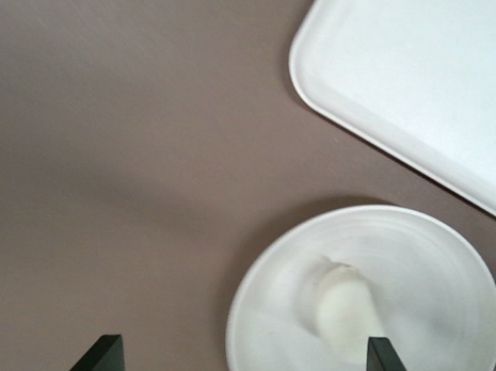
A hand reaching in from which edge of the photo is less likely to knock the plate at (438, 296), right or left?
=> Left
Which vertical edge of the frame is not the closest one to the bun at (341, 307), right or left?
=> Left
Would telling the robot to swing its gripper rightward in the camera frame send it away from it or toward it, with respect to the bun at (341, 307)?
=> Toward it
